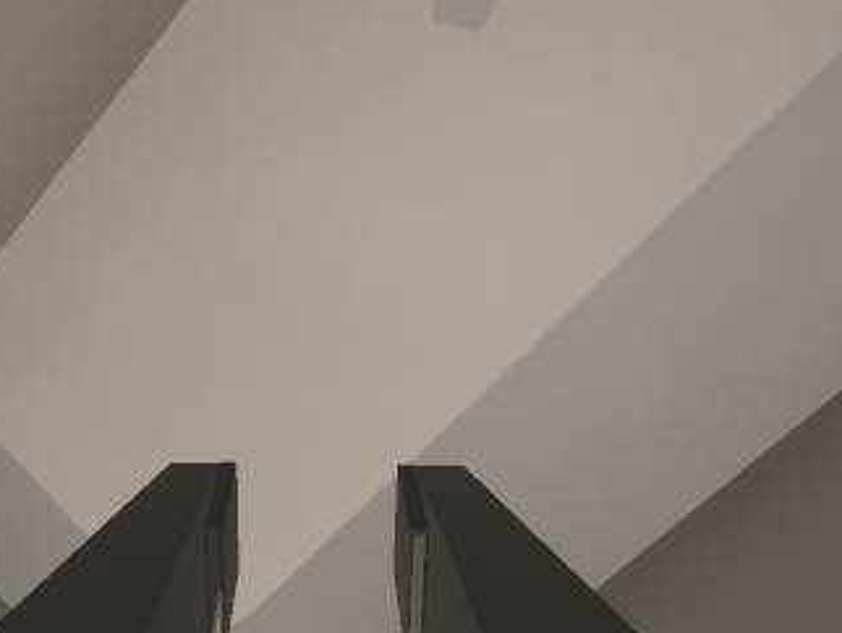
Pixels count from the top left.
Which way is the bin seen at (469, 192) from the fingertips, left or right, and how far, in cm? I'd say 3.4 centimetres to the right.
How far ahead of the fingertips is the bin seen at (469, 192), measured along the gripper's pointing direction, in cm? The bin seen at (469, 192) is 7.6 centimetres ahead.
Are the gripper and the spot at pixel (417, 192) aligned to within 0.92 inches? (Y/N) N
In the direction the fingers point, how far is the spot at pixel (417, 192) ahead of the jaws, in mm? 79 millimetres more.
